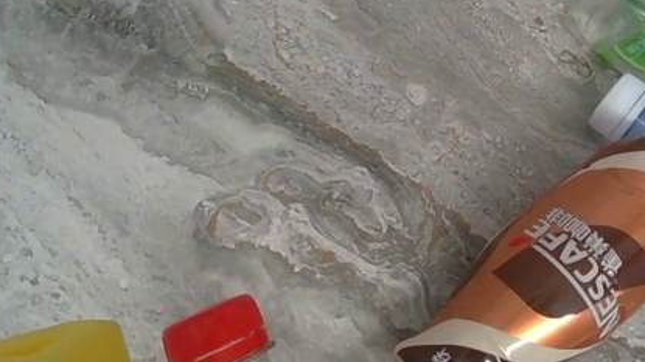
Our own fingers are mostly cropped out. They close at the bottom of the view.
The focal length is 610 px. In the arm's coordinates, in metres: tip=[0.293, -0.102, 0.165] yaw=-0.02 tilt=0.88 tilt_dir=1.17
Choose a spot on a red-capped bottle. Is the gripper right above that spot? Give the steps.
Red-capped bottle: pixel (224, 350)
Spot straight below the gripper: (259, 351)
Gap right in the picture ≈ -0.017 m
Gap up in the picture ≈ 0.001 m
Picture right, in the arm's axes = (cos(yaw), sin(yaw)) = (cos(-0.02), sin(-0.02)) = (1.000, -0.020)
Picture up, in the arm's axes = (-sin(yaw), cos(yaw)) = (0.020, 1.000)
Move = gap right × picture right + gap up × picture up = -0.017 × (1.000, -0.020) + 0.001 × (0.020, 1.000) = (-0.017, 0.001) m
Target = tip + move = (0.293, -0.102) + (-0.017, 0.001) = (0.276, -0.101) m
Length of the move = √((-0.017)² + 0.001²) = 0.017 m
Lined up (within 0.02 m)? 0.017 < 0.02, so yes
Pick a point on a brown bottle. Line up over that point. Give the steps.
Brown bottle: pixel (564, 289)
Spot straight below the gripper: (259, 351)
Gap right in the picture ≈ 0.096 m
Gap up in the picture ≈ 0.021 m
Picture right, in the arm's axes = (cos(yaw), sin(yaw)) = (cos(-0.02), sin(-0.02)) = (1.000, -0.020)
Picture up, in the arm's axes = (-sin(yaw), cos(yaw)) = (0.020, 1.000)
Move = gap right × picture right + gap up × picture up = 0.096 × (1.000, -0.020) + 0.021 × (0.020, 1.000) = (0.096, 0.019) m
Target = tip + move = (0.293, -0.102) + (0.096, 0.019) = (0.389, -0.083) m
Length of the move = √(0.096² + 0.019²) = 0.098 m
Lined up before moving (within 0.02 m)? 0.098 ≥ 0.02, so no
